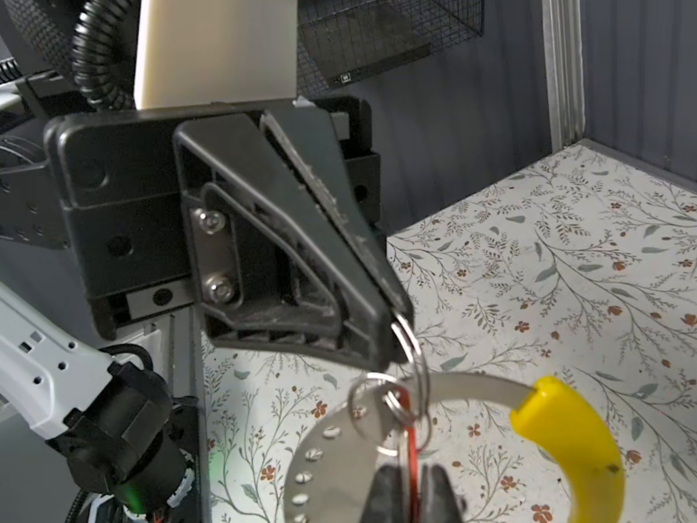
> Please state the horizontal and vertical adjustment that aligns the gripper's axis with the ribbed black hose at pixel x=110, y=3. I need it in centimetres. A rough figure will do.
9 centimeters to the left and 8 centimeters up
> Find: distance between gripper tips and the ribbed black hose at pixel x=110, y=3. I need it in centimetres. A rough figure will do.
16 centimeters
